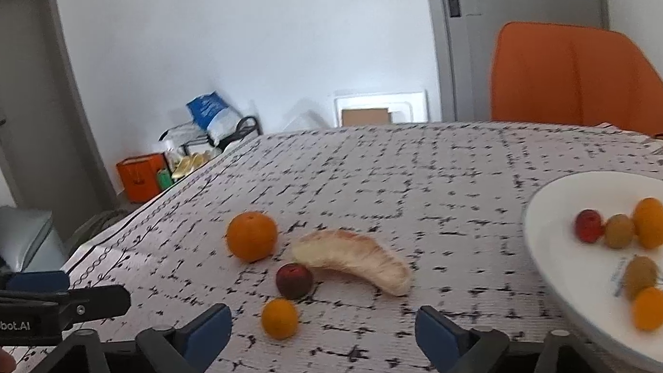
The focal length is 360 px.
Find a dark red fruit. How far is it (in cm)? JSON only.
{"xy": [294, 280], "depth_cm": 23.5}
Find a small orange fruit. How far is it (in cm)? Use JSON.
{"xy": [252, 233], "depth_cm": 27.5}
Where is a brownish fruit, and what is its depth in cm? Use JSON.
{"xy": [619, 228], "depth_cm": 19.1}
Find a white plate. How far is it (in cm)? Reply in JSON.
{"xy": [582, 276], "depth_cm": 18.9}
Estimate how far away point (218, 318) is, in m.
0.119
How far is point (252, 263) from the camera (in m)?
0.287
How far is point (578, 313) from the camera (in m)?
0.131
